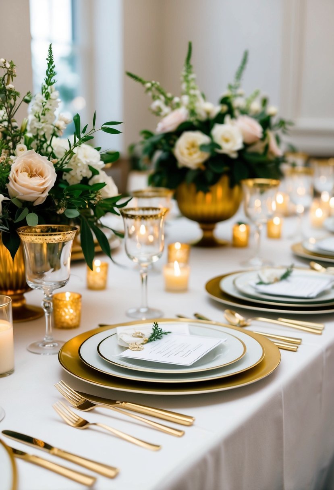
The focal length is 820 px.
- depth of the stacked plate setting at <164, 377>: 116 centimetres.
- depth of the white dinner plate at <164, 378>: 115 centimetres.
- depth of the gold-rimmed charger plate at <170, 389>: 114 centimetres.
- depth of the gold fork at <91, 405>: 112 centimetres.
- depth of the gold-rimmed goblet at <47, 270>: 128 centimetres.
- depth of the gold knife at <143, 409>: 111 centimetres.
